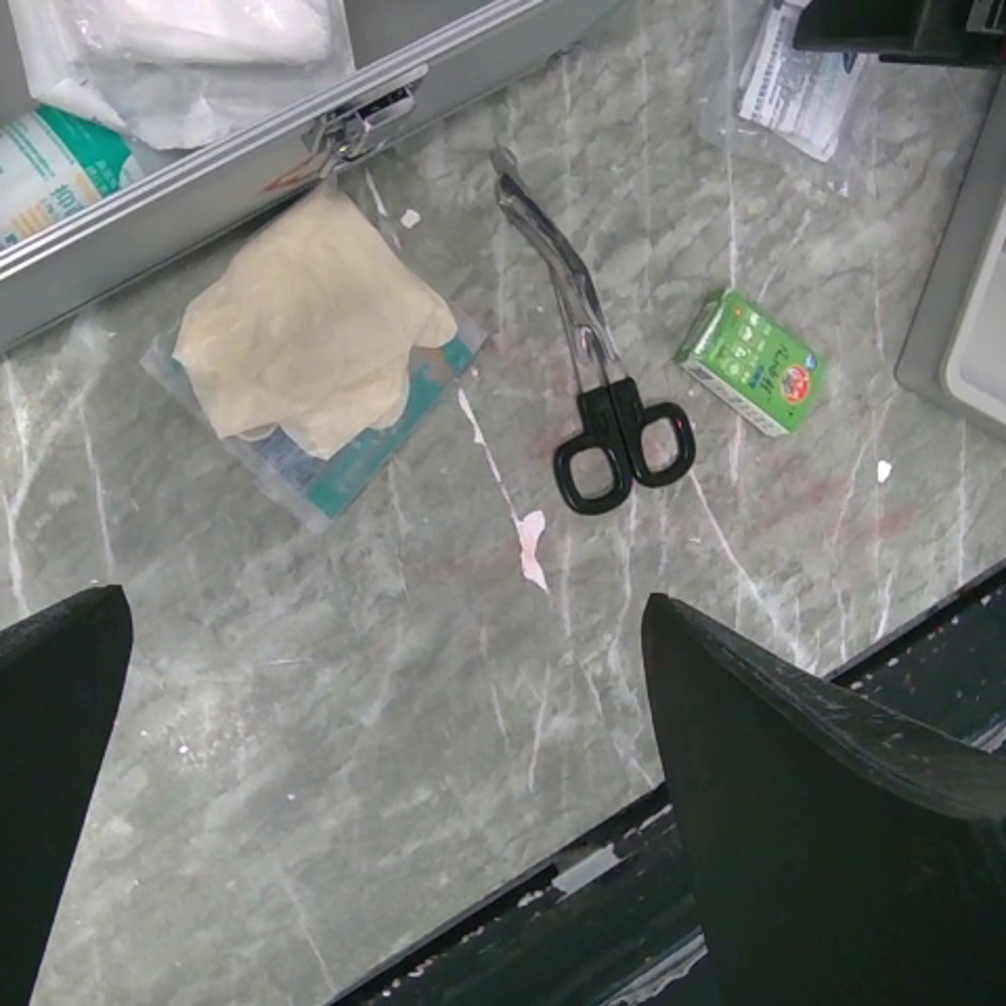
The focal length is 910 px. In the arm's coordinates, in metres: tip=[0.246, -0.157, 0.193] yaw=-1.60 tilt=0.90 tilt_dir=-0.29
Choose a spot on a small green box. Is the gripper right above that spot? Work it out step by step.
Small green box: pixel (745, 357)
Where the gripper would land: (240, 539)
Error right in the picture ≈ 0.193 m
Error up in the picture ≈ 0.073 m
Picture right, in the arm's axes = (cos(yaw), sin(yaw)) = (cos(-1.60), sin(-1.60)) = (-0.029, -1.000)
Picture up, in the arm's axes = (-sin(yaw), cos(yaw)) = (1.000, -0.029)
Move = error right × picture right + error up × picture up = 0.193 × (-0.029, -1.000) + 0.073 × (1.000, -0.029) = (0.067, -0.195) m
Goal = tip + move = (0.246, -0.157) + (0.067, -0.195) = (0.313, -0.352) m
Distance to move = √(0.067² + (-0.195)²) = 0.206 m
Lined up (within 0.02 m)? 0.206 ≥ 0.02, so no
